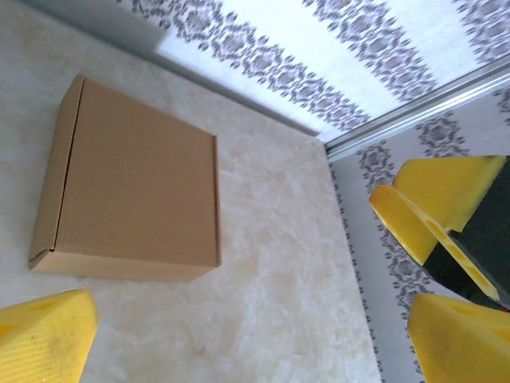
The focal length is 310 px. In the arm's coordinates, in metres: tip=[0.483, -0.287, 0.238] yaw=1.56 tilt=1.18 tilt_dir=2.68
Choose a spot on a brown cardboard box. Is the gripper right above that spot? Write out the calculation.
Brown cardboard box: pixel (130, 207)
Going straight down, the gripper lands at: (28, 345)
Error right in the picture ≈ 0.027 m
Error up in the picture ≈ 0.101 m
Picture right, in the arm's axes = (cos(yaw), sin(yaw)) = (cos(1.56), sin(1.56)) = (0.011, 1.000)
Picture up, in the arm's axes = (-sin(yaw), cos(yaw)) = (-1.000, 0.011)
Move = error right * picture right + error up * picture up = 0.027 * (0.011, 1.000) + 0.101 * (-1.000, 0.011) = (-0.101, 0.028) m
Target = tip + move = (0.483, -0.287) + (-0.101, 0.028) = (0.382, -0.259) m
Distance to move = sqrt((-0.101)^2 + 0.028^2) = 0.105 m
Lined up (within 0.02 m)? 0.105 >= 0.02, so no
